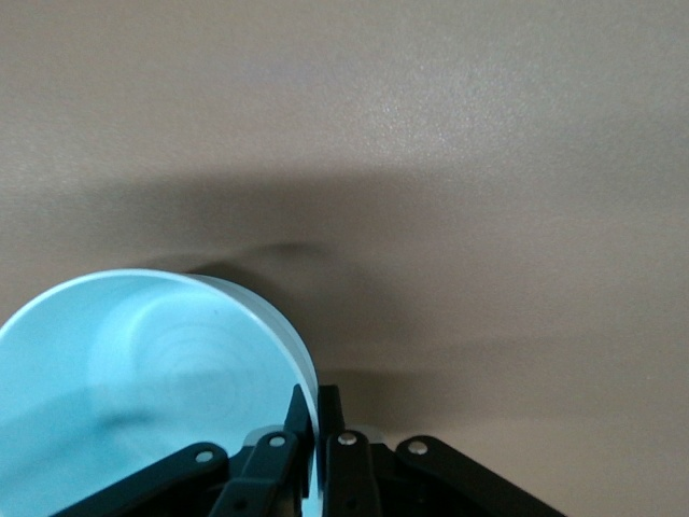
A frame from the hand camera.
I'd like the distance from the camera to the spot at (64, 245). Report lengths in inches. 6.6
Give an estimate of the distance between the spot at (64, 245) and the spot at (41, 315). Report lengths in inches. 1.7
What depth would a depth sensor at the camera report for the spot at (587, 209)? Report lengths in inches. 6.2
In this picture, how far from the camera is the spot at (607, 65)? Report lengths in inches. 5.8
